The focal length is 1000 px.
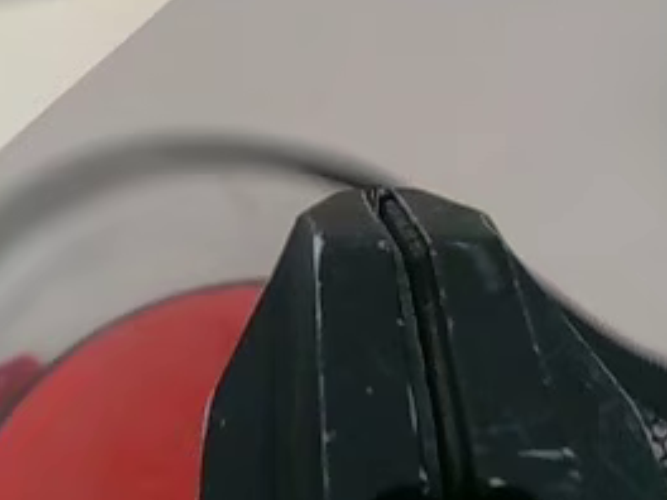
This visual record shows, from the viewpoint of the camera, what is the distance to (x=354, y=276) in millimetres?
74

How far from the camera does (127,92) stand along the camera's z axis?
49.9cm

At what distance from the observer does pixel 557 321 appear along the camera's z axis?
0.071 metres

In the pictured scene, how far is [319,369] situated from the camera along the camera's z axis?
0.066 metres

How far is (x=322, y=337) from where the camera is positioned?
69 millimetres

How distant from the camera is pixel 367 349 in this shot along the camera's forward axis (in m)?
0.068

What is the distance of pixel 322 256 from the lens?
0.076 metres

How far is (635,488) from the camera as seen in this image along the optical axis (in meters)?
0.063

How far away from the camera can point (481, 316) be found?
7.1 centimetres
